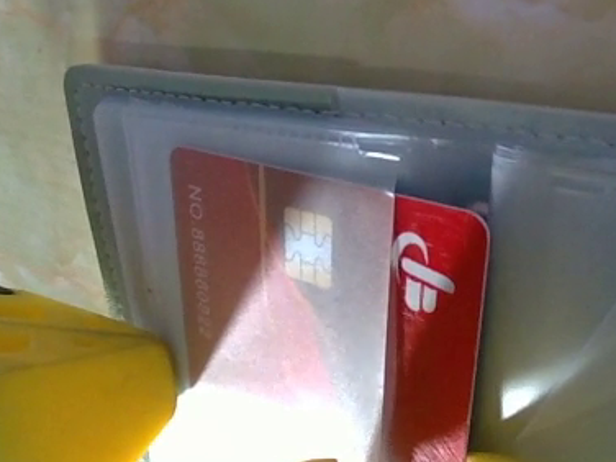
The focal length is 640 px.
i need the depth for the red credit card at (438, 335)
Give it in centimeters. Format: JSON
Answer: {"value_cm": 8.3}
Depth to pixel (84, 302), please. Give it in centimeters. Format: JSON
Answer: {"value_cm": 15.1}
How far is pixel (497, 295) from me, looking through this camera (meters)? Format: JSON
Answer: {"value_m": 0.079}
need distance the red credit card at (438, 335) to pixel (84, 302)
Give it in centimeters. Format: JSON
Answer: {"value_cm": 9.5}
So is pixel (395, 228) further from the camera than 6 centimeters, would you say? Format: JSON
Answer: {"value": true}
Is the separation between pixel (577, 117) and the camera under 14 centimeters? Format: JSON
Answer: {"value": true}
